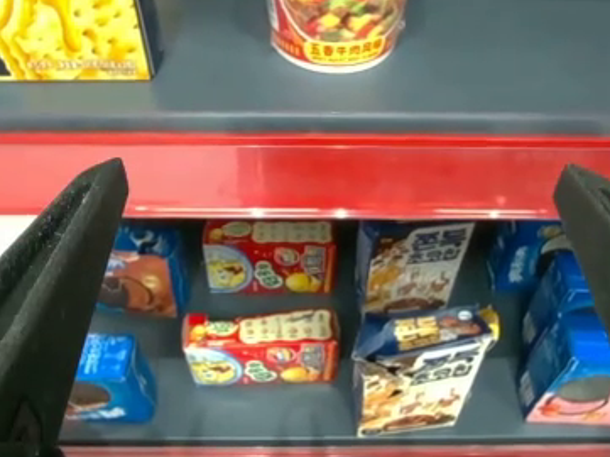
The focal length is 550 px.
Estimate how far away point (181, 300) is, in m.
0.635
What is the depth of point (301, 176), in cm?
25.8
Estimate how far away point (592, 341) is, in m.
0.493
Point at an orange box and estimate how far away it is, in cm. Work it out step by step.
Location: (266, 256)
Endpoints: (205, 256), (335, 256)
Span in pixels = 335 - 205 = 130 px
True span ≈ 14.6 cm
Distance from the camera = focal length × true span / span in pixels = 550 × 14.6 / 130 = 61.8 cm
